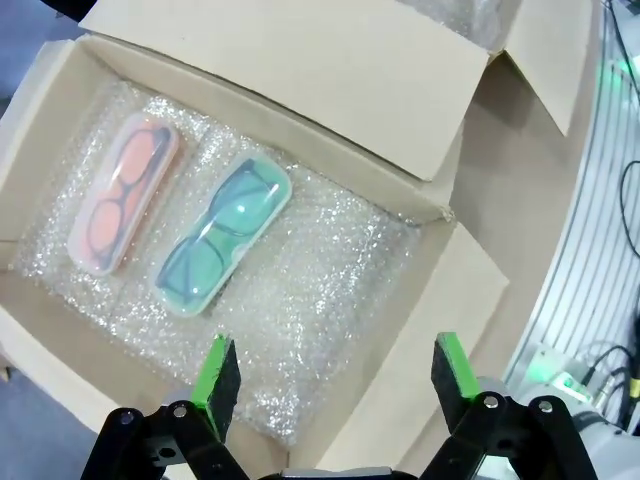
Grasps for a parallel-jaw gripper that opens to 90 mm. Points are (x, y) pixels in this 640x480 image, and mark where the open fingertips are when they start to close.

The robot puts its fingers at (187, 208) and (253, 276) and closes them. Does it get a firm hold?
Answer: Yes

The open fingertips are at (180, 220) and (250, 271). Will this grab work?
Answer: Yes

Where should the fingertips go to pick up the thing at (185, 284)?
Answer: [[190, 213], [254, 262]]

